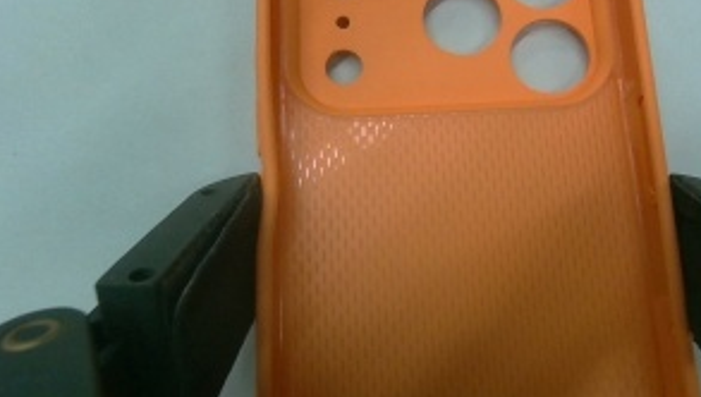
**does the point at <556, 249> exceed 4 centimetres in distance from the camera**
yes

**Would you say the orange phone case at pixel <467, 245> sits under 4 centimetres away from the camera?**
no

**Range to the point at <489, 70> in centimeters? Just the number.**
9.3

